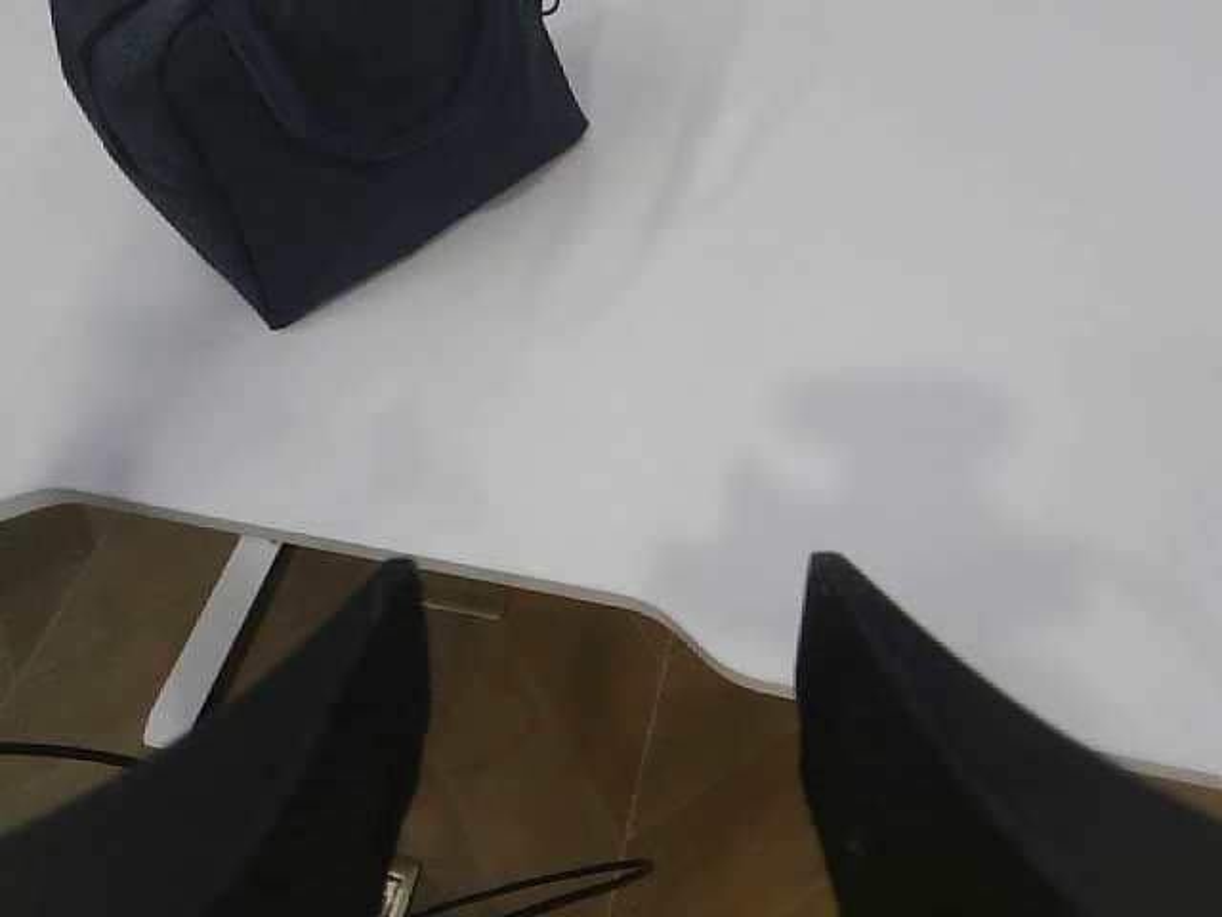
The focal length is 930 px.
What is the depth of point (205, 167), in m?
0.444
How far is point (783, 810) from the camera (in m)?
1.078
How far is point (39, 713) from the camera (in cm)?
123.3
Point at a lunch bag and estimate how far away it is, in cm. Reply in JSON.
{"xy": [316, 136], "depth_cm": 44.2}
